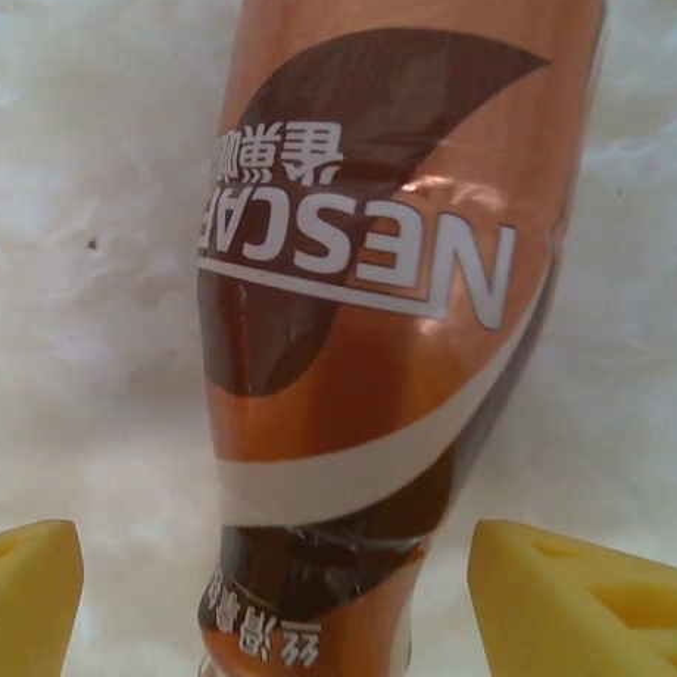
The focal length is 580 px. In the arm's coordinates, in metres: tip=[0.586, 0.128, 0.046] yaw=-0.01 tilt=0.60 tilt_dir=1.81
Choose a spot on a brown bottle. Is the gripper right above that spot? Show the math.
Brown bottle: pixel (376, 265)
Where the gripper would land: (276, 548)
Error right in the image ≈ 0.017 m
Error up in the image ≈ 0.039 m
Image right, in the arm's axes = (cos(yaw), sin(yaw)) = (cos(-0.01), sin(-0.01)) = (1.000, -0.010)
Image up, in the arm's axes = (-sin(yaw), cos(yaw)) = (0.010, 1.000)
Move = error right · image right + error up · image up = 0.017 · (1.000, -0.010) + 0.039 · (0.010, 1.000) = (0.017, 0.039) m
Goal = tip + move = (0.586, 0.128) + (0.017, 0.039) = (0.603, 0.167) m
Distance to move = √(0.017² + 0.039²) = 0.043 m
Lined up (within 0.02 m)? 0.043 ≥ 0.02, so no
